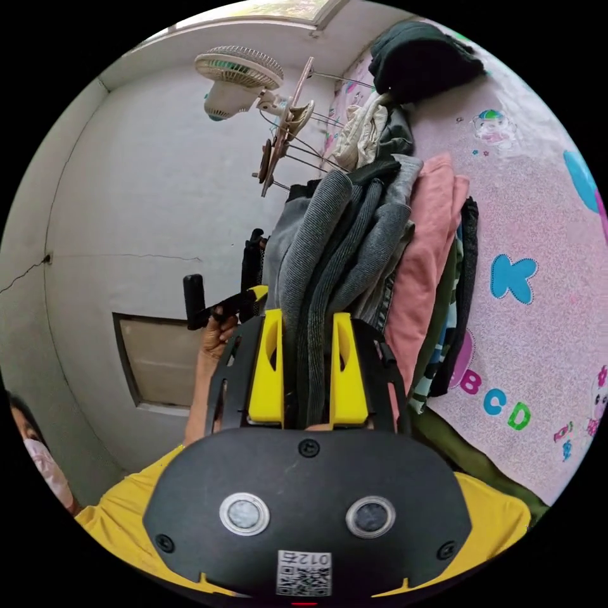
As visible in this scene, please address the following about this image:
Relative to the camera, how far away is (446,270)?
0.714ft

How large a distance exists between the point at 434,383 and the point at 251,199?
165.2 cm

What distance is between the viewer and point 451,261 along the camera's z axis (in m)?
0.213

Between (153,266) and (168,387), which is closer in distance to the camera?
(153,266)

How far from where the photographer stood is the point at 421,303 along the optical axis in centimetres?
21.4

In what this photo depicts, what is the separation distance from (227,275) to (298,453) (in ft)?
4.975

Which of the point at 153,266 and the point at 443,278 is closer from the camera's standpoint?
the point at 443,278

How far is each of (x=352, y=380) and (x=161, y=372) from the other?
79.82 inches

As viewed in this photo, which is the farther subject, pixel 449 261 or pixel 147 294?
pixel 147 294

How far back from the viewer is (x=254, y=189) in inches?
50.66

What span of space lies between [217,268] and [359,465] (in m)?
1.534

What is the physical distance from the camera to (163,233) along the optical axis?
1057 millimetres

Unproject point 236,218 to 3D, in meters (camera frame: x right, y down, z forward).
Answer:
(-0.572, -0.754, 1.294)

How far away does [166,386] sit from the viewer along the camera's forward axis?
1.407m

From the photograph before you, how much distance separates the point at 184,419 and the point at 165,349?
85.5 centimetres

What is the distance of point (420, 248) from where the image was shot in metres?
0.203

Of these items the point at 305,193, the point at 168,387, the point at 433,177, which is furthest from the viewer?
the point at 168,387

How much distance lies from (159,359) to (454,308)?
6.714 feet

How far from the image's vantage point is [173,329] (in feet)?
4.350

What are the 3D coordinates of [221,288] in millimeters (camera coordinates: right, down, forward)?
(-701, -175, 1375)

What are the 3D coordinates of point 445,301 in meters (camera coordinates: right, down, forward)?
(0.218, -0.013, 0.226)

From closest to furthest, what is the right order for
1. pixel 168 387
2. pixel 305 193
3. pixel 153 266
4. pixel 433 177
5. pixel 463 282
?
pixel 433 177 → pixel 463 282 → pixel 305 193 → pixel 153 266 → pixel 168 387

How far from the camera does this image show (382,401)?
0.063 metres
